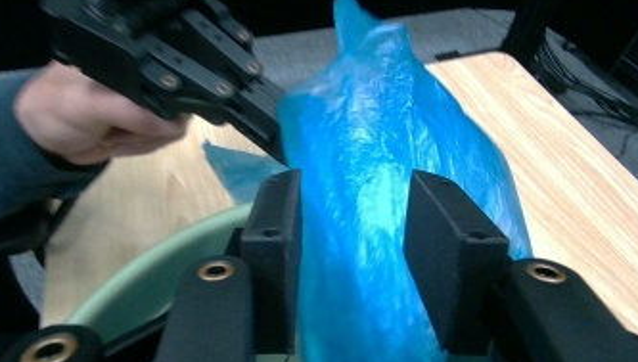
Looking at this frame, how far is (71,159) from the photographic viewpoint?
26.0 centimetres

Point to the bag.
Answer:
(387,236)

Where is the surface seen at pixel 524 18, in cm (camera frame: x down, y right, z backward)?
(-53.3, 67.1, -137.2)

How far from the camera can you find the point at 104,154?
0.258 metres

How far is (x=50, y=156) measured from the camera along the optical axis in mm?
251

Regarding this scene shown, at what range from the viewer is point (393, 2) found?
1.465 metres

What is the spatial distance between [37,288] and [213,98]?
1.034 m

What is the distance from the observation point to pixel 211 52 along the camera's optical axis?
202mm

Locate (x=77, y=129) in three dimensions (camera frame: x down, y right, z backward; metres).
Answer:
(-0.028, -0.129, -0.220)

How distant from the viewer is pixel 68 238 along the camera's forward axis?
1.288 feet

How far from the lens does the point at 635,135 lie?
1.380m

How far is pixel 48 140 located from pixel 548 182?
45.5 centimetres

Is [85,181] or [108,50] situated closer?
[108,50]

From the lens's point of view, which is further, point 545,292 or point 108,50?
point 108,50

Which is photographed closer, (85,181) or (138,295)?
(138,295)

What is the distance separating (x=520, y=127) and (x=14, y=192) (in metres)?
0.506

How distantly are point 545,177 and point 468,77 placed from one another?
18.0 cm

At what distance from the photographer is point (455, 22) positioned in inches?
64.04
